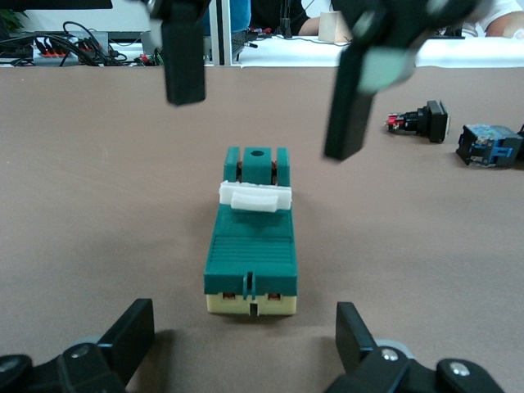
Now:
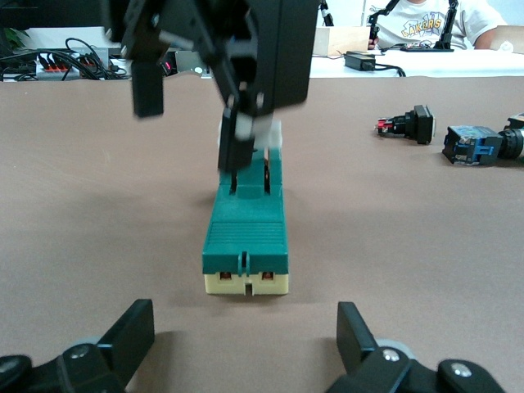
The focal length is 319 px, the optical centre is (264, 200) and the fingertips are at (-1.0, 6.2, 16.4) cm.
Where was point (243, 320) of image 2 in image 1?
[247, 343]
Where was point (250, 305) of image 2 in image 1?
[254, 327]
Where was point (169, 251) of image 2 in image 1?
[169, 261]
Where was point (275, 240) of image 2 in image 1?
[283, 258]
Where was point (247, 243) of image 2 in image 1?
[253, 262]
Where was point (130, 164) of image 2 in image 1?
[130, 162]
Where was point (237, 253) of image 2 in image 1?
[242, 273]
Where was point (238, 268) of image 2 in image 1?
[243, 289]
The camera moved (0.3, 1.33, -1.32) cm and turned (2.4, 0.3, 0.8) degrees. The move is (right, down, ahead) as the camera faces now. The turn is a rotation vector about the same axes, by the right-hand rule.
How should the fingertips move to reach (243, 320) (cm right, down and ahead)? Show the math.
In image 1: (247, 343)
Lens distortion: small
Without the rotation = (247, 343) rotated by (-2.4, -0.3, -0.8) degrees = (247, 360)
Disparity in y = 360 − 320 = 40 px
Pixels from centre = 360 − 200 = 160 px
Depth = (focal length × move down − pixels from centre × move ahead) / disparity = (319 × 1.33 − 160 × (-1.32)) / 40 = (424.27 − (-211.2)) / 40 = 635.47 / 40 = 15.9 cm
Right of the camera = (x − centre x) × depth / focal length = (243 − 264) × 15.9 / 319 = -1.0 cm
Down from the camera = (y − centre y) × depth / focal length = (320 − 200) × 15.9 / 319 = 6.0 cm
From the fingertips = (right, down, depth) − fingertips = (-1.0, 6.0, 15.9) − (-1.0, 6.2, 16.4) = (0.0, -0.2, -0.5) cm
If I closed now, would that point be between the fingertips? yes
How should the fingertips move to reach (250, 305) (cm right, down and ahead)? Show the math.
In image 1: (254, 327)
Lens distortion: small
Without the rotation = (254, 327) rotated by (-2.4, -0.3, -0.8) degrees = (254, 343)
Disparity in y = 343 − 305 = 38 px
Pixels from centre = 343 − 200 = 143 px
Depth = (focal length × move down − pixels from centre × move ahead) / disparity = (319 × 1.33 − 143 × (-1.32)) / 38 = (424.27 − (-188.76)) / 38 = 613.03 / 38 = 16.1 cm
Right of the camera = (x − centre x) × depth / focal length = (250 − 264) × 16.1 / 319 = -0.7 cm
Down from the camera = (y − centre y) × depth / focal length = (305 − 200) × 16.1 / 319 = 5.3 cm
From the fingertips = (right, down, depth) − fingertips = (-0.7, 5.3, 16.1) − (-1.0, 6.2, 16.4) = (0.3, -0.9, -0.3) cm
If I closed now, would that point be between the fingertips? yes
